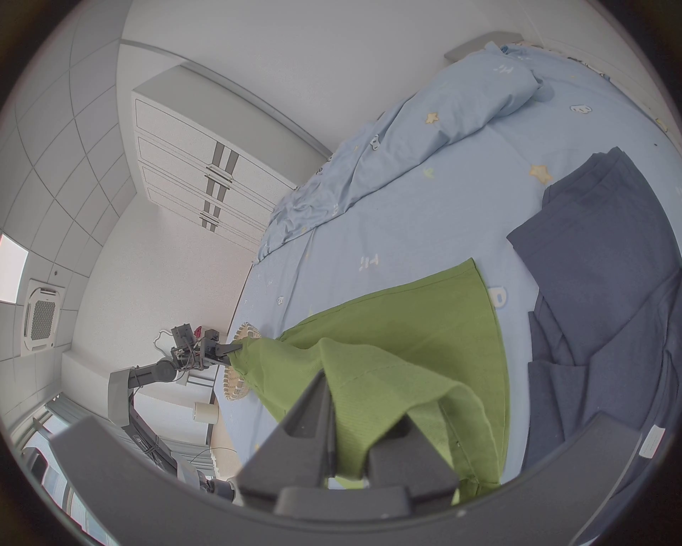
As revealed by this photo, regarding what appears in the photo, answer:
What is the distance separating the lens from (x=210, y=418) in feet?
7.028

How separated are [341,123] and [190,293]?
2.933 meters

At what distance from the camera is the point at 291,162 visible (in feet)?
3.985

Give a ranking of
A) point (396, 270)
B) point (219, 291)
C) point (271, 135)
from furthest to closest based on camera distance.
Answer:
point (219, 291) > point (271, 135) > point (396, 270)

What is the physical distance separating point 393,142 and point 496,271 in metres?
0.405

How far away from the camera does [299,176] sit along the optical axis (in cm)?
123.9

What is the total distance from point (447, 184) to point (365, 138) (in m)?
0.355

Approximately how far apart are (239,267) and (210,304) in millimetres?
816

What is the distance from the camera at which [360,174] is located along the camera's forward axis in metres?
0.485

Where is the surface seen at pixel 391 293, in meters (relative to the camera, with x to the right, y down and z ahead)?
(0.082, 0.030, 0.290)

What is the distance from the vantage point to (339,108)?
1.057m

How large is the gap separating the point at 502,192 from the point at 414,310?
222mm

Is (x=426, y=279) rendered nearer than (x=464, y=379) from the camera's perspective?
No

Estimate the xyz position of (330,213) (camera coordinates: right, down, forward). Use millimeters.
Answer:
(-32, -201, 591)

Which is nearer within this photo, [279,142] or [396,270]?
[396,270]

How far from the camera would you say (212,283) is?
7.838 feet

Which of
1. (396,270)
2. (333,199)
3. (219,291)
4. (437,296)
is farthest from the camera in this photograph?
(219,291)

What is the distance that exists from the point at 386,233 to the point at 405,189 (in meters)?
0.116

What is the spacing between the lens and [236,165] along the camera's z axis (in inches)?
43.17

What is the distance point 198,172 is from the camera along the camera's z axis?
116.6cm

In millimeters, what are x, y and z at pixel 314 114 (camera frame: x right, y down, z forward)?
(-195, -1211, 1124)

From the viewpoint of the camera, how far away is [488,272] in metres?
0.192

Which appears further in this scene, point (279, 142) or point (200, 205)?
point (200, 205)
